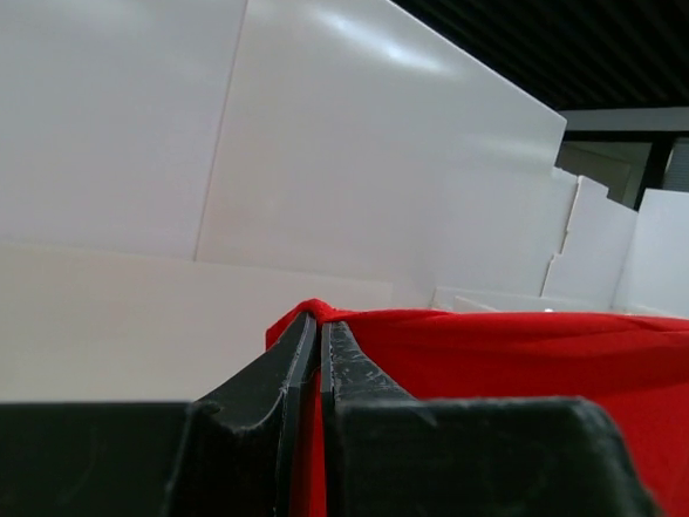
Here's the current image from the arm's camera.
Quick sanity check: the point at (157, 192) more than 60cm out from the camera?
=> yes
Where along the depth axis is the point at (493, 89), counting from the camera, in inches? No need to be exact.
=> Depth: 51in.
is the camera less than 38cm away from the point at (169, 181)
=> no
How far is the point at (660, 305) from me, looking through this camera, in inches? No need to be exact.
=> Depth: 78in.
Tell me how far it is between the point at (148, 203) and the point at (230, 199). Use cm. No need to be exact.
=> It comes to 15cm.
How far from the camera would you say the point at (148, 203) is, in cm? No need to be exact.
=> That's 79cm.
